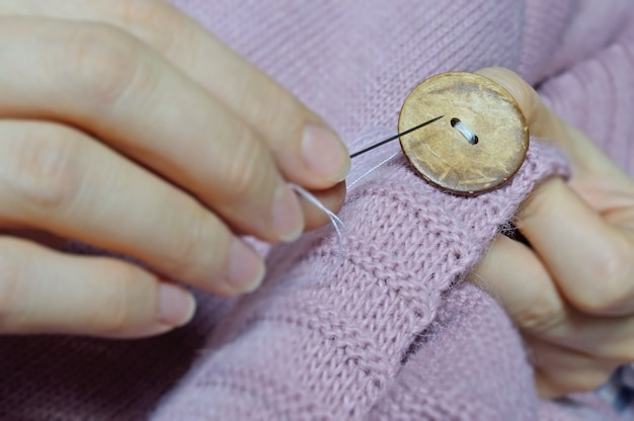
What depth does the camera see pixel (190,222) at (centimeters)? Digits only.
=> 18
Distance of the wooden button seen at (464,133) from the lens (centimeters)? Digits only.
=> 19
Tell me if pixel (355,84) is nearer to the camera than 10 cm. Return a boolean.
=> False
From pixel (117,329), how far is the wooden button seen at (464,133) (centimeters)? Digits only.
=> 7
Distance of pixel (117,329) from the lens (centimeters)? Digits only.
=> 18
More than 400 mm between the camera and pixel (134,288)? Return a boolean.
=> False
